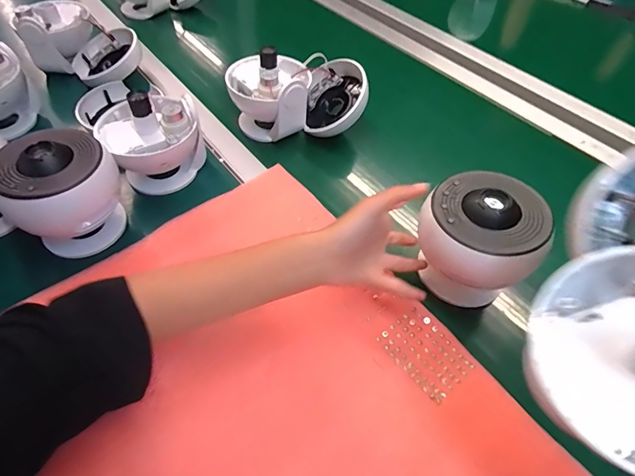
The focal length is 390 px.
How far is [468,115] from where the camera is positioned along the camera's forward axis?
1421 millimetres

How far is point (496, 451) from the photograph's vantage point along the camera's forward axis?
1.074 ft

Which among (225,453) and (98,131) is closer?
(225,453)

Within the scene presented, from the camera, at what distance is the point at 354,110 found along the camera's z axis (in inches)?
21.13

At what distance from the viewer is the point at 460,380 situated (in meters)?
0.366

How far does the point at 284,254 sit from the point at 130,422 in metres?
0.187

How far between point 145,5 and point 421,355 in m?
0.834

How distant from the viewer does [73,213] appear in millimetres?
374

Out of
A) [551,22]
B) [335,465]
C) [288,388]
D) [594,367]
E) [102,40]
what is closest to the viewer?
[594,367]

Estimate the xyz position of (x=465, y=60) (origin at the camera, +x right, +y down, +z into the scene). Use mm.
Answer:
(276, -335, 754)

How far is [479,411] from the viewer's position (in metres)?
0.347

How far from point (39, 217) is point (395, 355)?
364mm

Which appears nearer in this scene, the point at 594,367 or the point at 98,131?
the point at 594,367

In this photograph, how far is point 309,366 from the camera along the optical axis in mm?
364

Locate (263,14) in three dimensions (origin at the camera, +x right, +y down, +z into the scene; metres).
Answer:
(-0.172, -0.698, 1.216)

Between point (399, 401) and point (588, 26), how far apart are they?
1437mm

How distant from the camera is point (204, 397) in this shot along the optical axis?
1.111 ft

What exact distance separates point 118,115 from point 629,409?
1.784 feet

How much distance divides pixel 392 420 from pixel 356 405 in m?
0.032

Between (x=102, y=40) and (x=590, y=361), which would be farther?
(x=102, y=40)

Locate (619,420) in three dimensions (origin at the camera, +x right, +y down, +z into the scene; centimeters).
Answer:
(15.2, 9.2, 20.7)

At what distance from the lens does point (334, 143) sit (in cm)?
61.4

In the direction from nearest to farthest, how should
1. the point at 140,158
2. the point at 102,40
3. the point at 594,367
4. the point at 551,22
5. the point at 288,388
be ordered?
the point at 594,367 < the point at 288,388 < the point at 140,158 < the point at 102,40 < the point at 551,22
